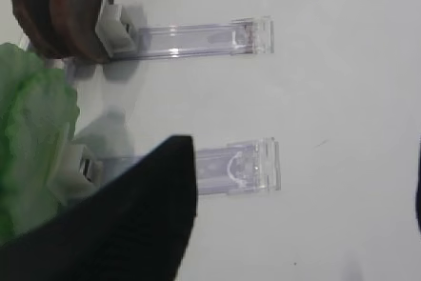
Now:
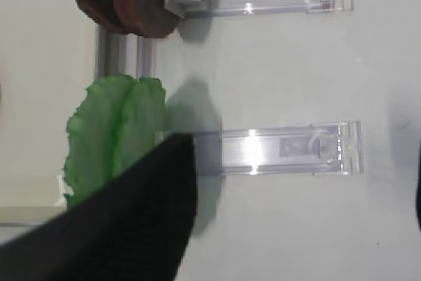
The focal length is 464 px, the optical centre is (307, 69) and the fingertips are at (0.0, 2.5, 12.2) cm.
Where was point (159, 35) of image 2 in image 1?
[88, 55]
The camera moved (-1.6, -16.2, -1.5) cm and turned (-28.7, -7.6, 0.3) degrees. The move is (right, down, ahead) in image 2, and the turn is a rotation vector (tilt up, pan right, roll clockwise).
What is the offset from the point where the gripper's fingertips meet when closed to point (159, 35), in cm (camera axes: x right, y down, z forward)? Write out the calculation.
In image 1: (88, 55)
Lens distortion: small
Without the rotation = (88, 55) rotated by (28.7, 7.6, -0.3) degrees = (133, -194)
Disparity in y = -194 - 35 = -229 px
Pixels from centre = -194 - 69 = -263 px
Depth = (focal length × move down - pixels from centre × move ahead) / disparity = (464 × (-16.2) - (-263) × (-1.5)) / (-229) = (-7516.8 - 394.5) / (-229) = -7911.3 / (-229) = 34.5 cm
Right of the camera = (x - centre x) × depth / focal length = (159 - 307) × 34.5 / 464 = -11.0 cm
Down from the camera = (y - centre y) × depth / focal length = (35 - 69) × 34.5 / 464 = -2.5 cm
Offset = (right, down, depth) - fingertips = (-11.0, -2.5, 34.5) - (0.0, 2.5, 12.2) = (-11.0, -5.0, 22.3) cm
Between the fingers? no
